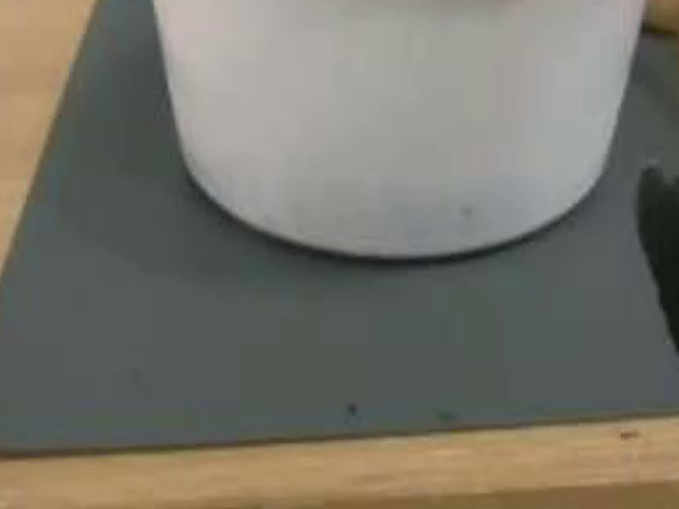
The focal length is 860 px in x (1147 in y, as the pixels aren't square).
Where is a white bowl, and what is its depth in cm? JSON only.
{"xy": [405, 23], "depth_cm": 26.7}
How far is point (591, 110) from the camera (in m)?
0.311
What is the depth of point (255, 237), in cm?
33.9
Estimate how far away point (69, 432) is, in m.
0.268
